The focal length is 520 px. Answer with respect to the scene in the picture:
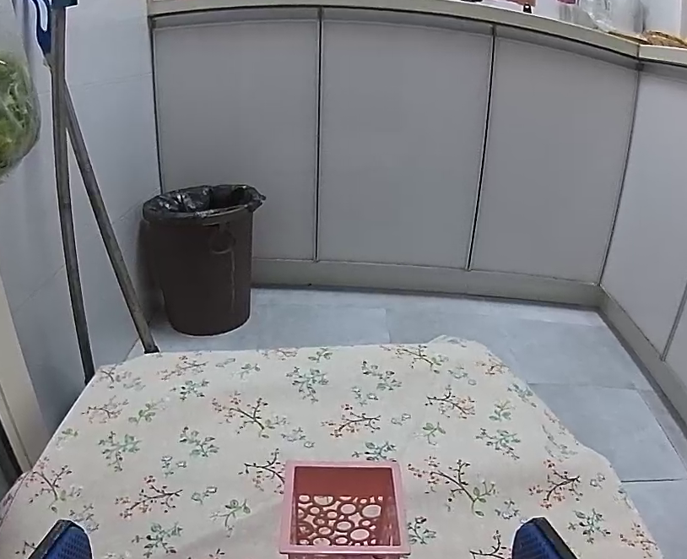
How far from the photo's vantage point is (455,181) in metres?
1.277

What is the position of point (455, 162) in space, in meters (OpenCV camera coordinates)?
(0.277, -0.297, 1.259)

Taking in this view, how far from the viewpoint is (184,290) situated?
113.2 cm

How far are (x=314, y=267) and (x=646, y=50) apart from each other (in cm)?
106.3

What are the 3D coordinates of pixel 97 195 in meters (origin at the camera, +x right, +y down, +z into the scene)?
(-0.352, -0.135, 0.695)

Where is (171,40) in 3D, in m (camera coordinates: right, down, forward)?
(-0.396, -0.599, 1.128)

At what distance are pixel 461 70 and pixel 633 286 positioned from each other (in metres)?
0.679

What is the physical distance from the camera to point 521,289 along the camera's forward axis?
140.1 centimetres

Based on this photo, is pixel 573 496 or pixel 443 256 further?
pixel 443 256

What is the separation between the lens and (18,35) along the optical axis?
28.3 centimetres

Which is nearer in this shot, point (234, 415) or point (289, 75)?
point (234, 415)

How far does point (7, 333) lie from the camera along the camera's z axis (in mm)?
458

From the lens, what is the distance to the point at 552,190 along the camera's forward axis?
1.275 metres

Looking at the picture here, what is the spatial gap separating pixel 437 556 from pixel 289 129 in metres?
1.056

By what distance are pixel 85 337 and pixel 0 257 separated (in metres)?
0.202

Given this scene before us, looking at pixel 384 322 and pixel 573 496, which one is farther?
pixel 384 322

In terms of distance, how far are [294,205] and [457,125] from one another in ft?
1.488

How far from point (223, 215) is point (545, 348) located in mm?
817

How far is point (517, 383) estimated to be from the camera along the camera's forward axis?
600 mm

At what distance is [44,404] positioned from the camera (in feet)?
2.326

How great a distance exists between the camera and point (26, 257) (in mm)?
674

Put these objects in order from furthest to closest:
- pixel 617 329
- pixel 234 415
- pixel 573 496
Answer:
pixel 617 329
pixel 234 415
pixel 573 496

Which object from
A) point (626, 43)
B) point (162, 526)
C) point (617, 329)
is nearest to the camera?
point (162, 526)
